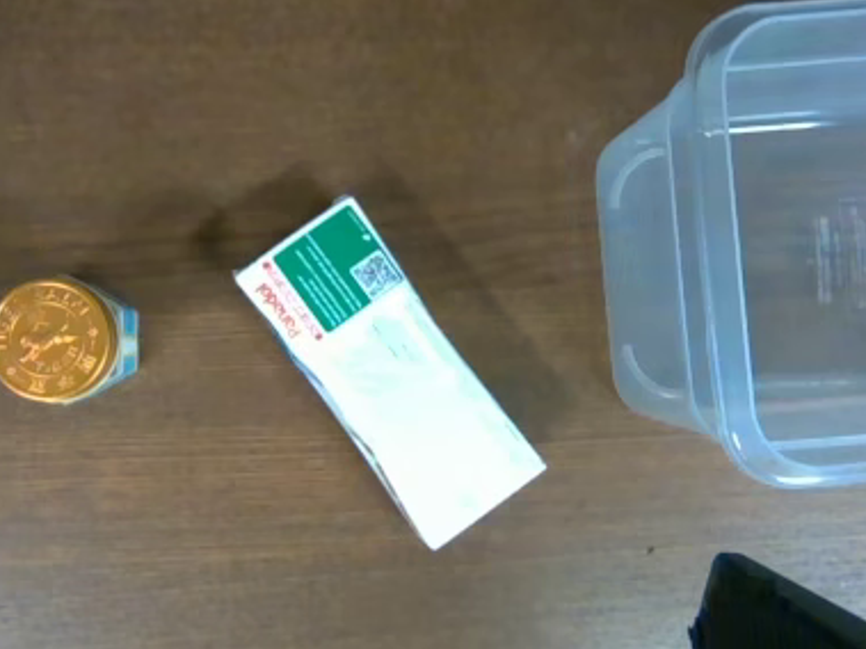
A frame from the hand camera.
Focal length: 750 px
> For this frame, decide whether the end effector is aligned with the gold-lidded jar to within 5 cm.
nope
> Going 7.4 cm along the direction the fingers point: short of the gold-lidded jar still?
yep
